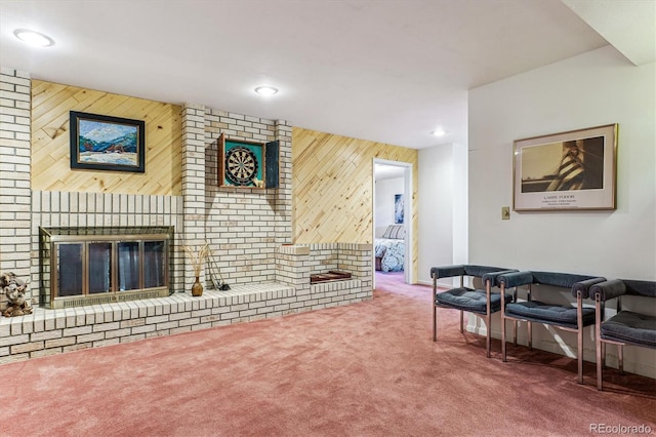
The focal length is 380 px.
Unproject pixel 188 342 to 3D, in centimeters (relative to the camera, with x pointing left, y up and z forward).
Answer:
(128, -113, 348)

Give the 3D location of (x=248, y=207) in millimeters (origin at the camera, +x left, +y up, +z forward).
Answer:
(1010, 137, 4828)

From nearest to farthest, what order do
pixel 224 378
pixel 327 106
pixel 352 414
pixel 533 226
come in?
pixel 352 414, pixel 224 378, pixel 533 226, pixel 327 106

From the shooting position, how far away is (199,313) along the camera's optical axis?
12.8 ft

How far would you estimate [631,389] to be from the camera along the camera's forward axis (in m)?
2.48

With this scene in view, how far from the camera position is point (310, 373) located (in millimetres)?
2742

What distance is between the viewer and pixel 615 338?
7.72ft

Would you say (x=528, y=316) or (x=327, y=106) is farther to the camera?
(x=327, y=106)

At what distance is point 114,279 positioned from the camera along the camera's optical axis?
12.5ft

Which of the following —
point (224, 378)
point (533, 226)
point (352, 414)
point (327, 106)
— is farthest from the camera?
point (327, 106)

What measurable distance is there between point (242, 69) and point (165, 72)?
0.70 meters

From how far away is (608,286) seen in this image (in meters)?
2.49

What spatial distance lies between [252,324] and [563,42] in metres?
3.74

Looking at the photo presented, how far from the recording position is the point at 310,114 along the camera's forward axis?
471 centimetres

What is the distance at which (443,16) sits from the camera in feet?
8.09

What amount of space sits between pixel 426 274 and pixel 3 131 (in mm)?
5868

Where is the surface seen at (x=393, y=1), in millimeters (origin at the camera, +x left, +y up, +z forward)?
(-394, 1312, 2299)

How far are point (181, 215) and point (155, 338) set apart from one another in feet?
4.43

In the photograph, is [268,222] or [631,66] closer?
[631,66]

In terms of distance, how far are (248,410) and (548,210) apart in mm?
2796

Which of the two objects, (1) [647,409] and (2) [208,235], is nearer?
(1) [647,409]

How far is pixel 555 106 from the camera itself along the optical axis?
319 cm

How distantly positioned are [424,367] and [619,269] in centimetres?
161
